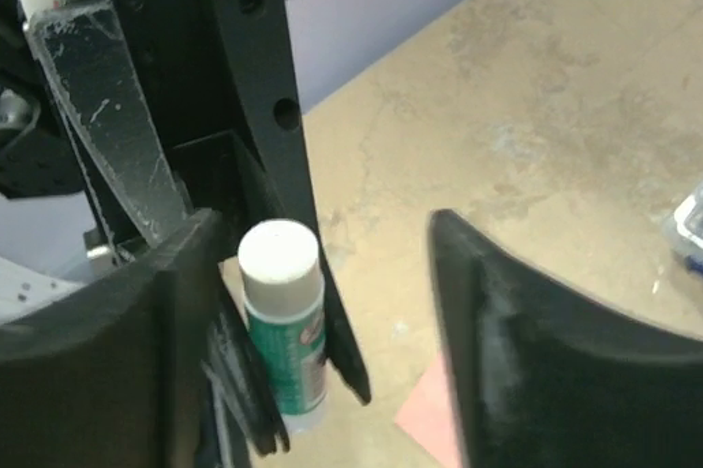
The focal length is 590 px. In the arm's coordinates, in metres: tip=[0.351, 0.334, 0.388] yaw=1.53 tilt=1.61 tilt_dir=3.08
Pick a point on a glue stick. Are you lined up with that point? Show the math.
Glue stick: pixel (279, 254)
Going straight down, the gripper lands at: (324, 261)
Gap right in the picture ~ -0.004 m
Gap up in the picture ~ -0.005 m
Picture right, in the arm's axes = (cos(yaw), sin(yaw)) = (cos(1.53), sin(1.53)) = (0.041, 0.999)
Picture up, in the arm's axes = (-sin(yaw), cos(yaw)) = (-0.999, 0.041)
Move = gap right * picture right + gap up * picture up = -0.004 * (0.041, 0.999) + (-0.005) * (-0.999, 0.041) = (0.005, -0.004) m
Target = tip + move = (0.351, 0.334) + (0.005, -0.004) = (0.356, 0.330) m
Distance to move = sqrt(0.005**2 + (-0.004)**2) = 0.006 m
Lined up (within 0.02 m)? 0.006 < 0.02, so yes
